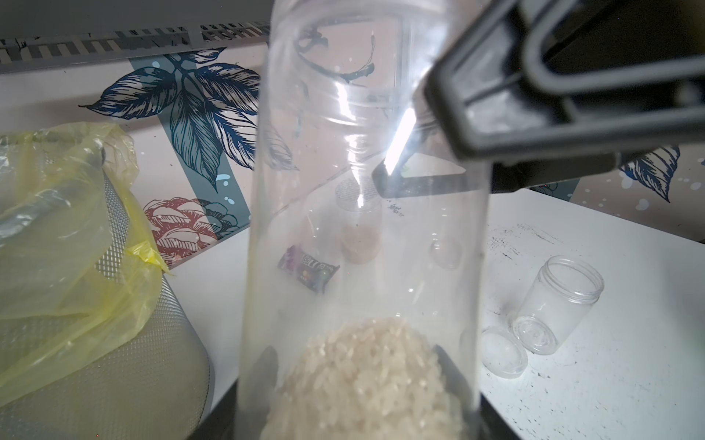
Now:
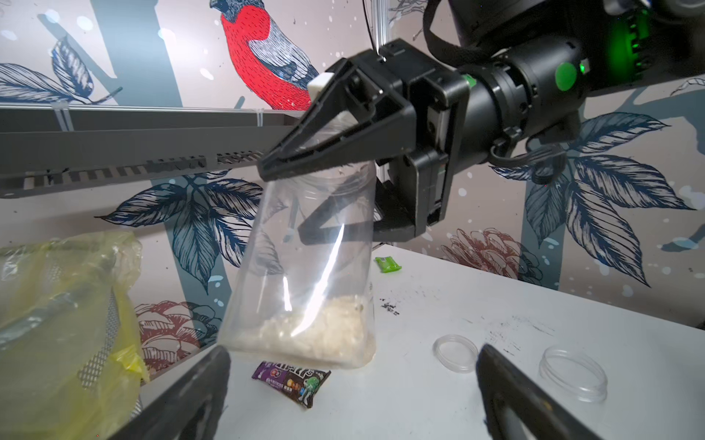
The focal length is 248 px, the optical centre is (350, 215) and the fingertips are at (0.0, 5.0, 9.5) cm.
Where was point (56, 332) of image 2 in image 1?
[55, 229]
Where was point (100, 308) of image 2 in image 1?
[97, 206]
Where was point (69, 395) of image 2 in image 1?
[92, 284]
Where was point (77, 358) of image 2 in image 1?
[89, 253]
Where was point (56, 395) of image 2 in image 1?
[77, 285]
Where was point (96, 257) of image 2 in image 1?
[79, 151]
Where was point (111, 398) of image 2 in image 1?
[136, 285]
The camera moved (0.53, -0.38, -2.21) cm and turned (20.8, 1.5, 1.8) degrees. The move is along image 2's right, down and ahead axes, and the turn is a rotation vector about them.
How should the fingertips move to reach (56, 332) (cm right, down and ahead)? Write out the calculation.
Match in image 1: (55, 229)
Lens distortion: small
With the camera's turn undone = (55, 229) rotated by (-20.8, -1.5, -1.8) degrees = (9, 339)
Shift in x = 9 - 56 = -47 px
Pixels from centre = 9 - 350 = -341 px
Depth = (focal length * move right - pixels from centre * move ahead) / shift = (248 * 0.53 - (-341) * (-2.21)) / (-47) = (131.44 - 753.61) / (-47) = -622.17 / (-47) = 13.2 cm
Right of the camera ≈ -15.7 cm
Down from the camera ≈ 5.9 cm
Offset = (right, down, depth) - fingertips = (-15.7, 5.9, 13.2) - (0.0, 5.0, 9.5) = (-15.7, 0.9, 3.7) cm
Between the fingers? no
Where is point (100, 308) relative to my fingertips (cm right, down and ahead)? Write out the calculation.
Match in image 1: (97, 206)
Lens distortion: small
With the camera's turn undone = (97, 206) rotated by (-20.8, -1.5, -1.8) degrees = (68, 309)
Shift in x = 68 - 100 = -32 px
Pixels from centre = 68 - 350 = -282 px
Depth = (focal length * move right - pixels from centre * move ahead) / shift = (248 * 0.53 - (-282) * (-2.21)) / (-32) = (131.44 - 623.22) / (-32) = -491.78 / (-32) = 15.4 cm
Right of the camera ≈ -15.6 cm
Down from the camera ≈ 5.5 cm
Offset = (right, down, depth) - fingertips = (-15.6, 5.5, 15.4) - (0.0, 5.0, 9.5) = (-15.6, 0.5, 5.9) cm
Between the fingers? no
